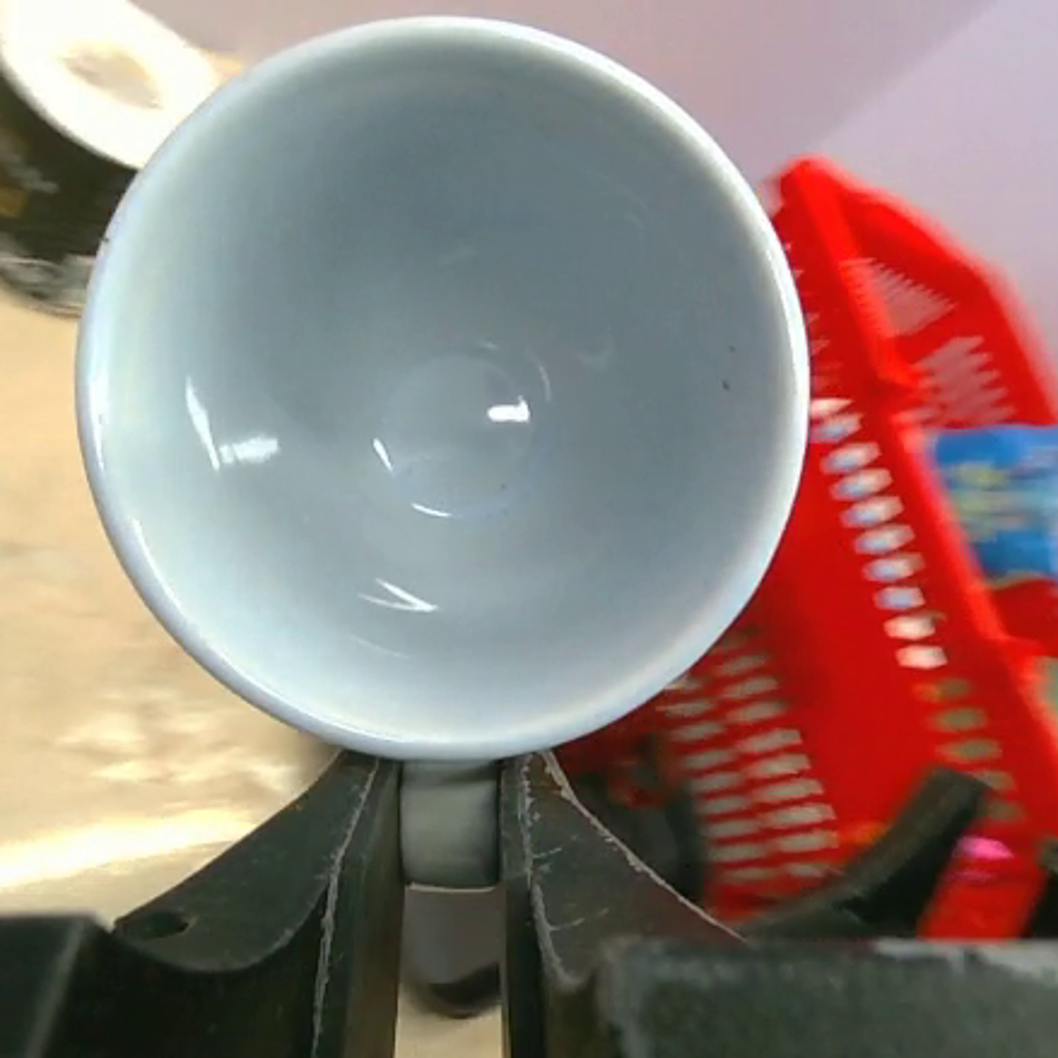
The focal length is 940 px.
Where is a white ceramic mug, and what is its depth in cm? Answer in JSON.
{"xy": [447, 348], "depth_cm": 14.9}
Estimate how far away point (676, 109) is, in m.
0.11
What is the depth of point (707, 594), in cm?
11.8
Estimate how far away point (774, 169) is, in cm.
88.7
